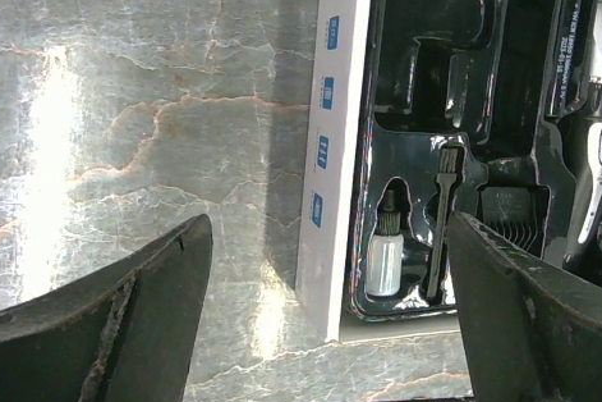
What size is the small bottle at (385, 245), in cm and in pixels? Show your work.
Actual size ~ 5.5 cm
Endpoints: (382, 295), (389, 188)
Apparent size = sqrt((389 - 382)**2 + (295 - 188)**2) = 107 px
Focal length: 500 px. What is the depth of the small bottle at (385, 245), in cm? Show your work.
Distance = focal length * actual size / apparent size = 500 * 5.5 / 107 = 25.7 cm
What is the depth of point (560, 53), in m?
0.272
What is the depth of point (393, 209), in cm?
24.9
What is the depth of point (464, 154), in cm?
25.8
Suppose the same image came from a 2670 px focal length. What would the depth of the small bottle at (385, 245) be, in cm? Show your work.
Distance = focal length * actual size / apparent size = 2670 * 5.5 / 107 = 137.2 cm
